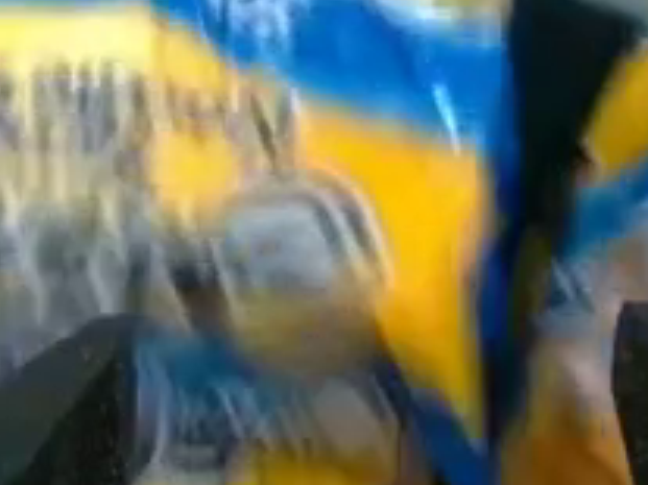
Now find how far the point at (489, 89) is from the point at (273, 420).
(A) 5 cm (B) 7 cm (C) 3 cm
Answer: A
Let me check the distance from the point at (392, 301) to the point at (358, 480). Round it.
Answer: 3 cm.
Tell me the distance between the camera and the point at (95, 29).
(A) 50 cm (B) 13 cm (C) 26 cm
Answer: B
